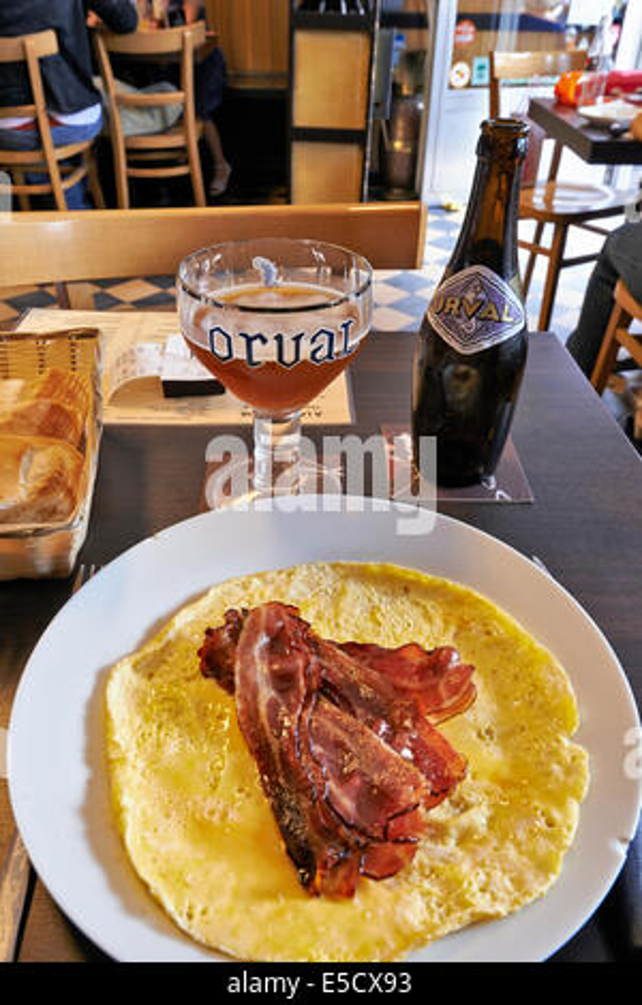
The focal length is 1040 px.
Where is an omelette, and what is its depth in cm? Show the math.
Position in the image: (232, 811)
Edges: (112, 794), (587, 760)
Size in the image = √((587 − 112)² + (794 − 760)²) = 476 px
Real size ≈ 23.6 cm
Depth = focal length × real size / size in the image = 1040 × 23.6 / 476 = 51.6 cm
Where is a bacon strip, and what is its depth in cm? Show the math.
Position in the image: (339, 738)
Edges: (262, 606), (409, 860)
Size in the image = √((409 − 262)² + (860 − 606)²) = 293 px
Real size ≈ 14.6 cm
Depth = focal length × real size / size in the image = 1040 × 14.6 / 293 = 51.8 cm
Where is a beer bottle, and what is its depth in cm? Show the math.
Position in the image: (478, 321)
Edges: (452, 484), (503, 120)
Size in the image = √((503 − 452)² + (484 − 120)²) = 368 px
Real size ≈ 25.1 cm
Depth = focal length × real size / size in the image = 1040 × 25.1 / 368 = 70.9 cm
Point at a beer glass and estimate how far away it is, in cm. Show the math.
Position in the image: (274, 343)
Edges: (272, 497), (277, 238)
Size in the image = √((277 − 272)² + (497 − 238)²) = 259 px
Real size ≈ 17.1 cm
Depth = focal length × real size / size in the image = 1040 × 17.1 / 259 = 68.7 cm
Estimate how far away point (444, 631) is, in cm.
59.3
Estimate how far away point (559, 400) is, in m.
0.838
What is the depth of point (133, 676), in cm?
56.0
